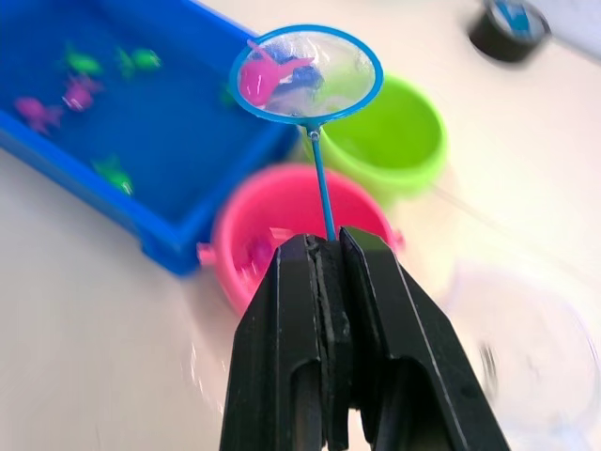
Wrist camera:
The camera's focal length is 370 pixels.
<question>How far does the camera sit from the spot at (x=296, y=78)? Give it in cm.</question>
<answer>About 19.2 cm</answer>
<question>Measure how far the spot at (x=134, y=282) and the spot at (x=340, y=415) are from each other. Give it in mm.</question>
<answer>About 262 mm</answer>
